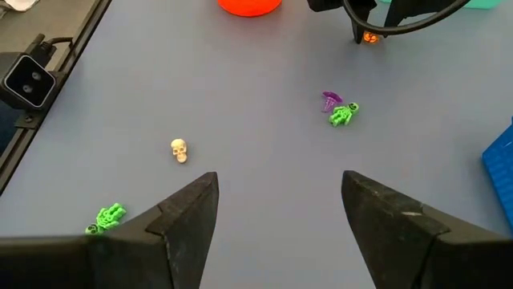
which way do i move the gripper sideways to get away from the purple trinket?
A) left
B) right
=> A
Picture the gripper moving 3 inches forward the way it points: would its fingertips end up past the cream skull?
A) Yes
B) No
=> B
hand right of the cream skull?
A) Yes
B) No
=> A
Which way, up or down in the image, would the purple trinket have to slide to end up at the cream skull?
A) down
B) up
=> A
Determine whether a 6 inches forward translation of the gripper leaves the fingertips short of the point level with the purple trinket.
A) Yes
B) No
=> A
